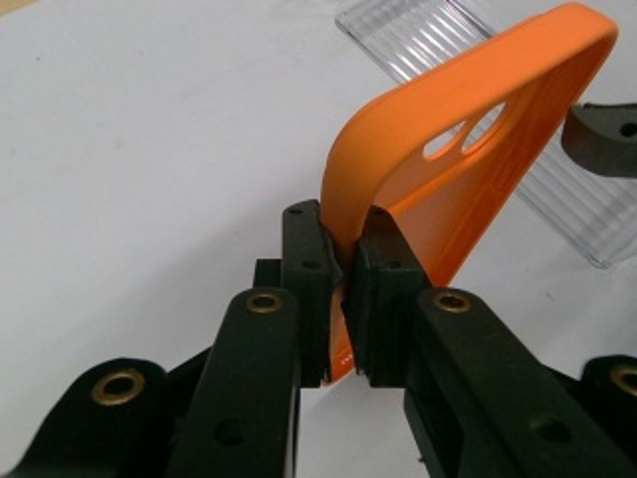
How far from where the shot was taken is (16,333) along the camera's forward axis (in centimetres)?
21.9

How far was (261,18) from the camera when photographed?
319 mm

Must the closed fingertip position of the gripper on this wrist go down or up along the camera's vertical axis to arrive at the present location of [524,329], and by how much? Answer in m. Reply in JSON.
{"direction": "down", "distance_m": 0.045}

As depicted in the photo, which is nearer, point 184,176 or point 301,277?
point 301,277

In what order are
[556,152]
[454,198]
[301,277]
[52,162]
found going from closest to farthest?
[301,277] < [454,198] < [52,162] < [556,152]

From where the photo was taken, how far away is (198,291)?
0.237 m

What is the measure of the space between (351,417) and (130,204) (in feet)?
0.570

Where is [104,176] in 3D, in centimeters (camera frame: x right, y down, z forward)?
(-13.1, -3.8, 25.8)

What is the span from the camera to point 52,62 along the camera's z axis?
0.287 m

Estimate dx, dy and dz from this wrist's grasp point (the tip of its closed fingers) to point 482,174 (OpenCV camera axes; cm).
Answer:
(4.1, -2.5, 1.4)

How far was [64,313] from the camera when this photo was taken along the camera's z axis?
22.5cm

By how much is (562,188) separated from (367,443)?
20.2 centimetres

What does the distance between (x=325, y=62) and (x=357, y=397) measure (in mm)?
226

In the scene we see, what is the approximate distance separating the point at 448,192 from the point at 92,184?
0.719ft

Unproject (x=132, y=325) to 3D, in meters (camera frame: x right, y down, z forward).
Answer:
(-0.100, 0.046, 0.227)

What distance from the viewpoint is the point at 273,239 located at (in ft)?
0.831

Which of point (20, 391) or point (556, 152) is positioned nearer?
point (20, 391)

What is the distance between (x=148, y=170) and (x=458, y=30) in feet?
0.822

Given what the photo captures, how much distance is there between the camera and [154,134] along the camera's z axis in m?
0.273

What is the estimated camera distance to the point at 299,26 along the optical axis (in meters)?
0.320

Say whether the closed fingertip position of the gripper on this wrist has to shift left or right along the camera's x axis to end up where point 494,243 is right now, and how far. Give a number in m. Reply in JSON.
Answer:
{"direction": "right", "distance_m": 0.101}

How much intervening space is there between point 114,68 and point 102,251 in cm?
13.5

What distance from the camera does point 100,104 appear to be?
0.910 feet

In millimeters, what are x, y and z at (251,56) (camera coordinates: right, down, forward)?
(-48, -130, 305)

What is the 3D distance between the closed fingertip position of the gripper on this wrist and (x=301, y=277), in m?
0.043

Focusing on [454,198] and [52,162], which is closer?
[454,198]

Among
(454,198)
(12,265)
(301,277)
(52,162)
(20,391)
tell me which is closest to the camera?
(301,277)
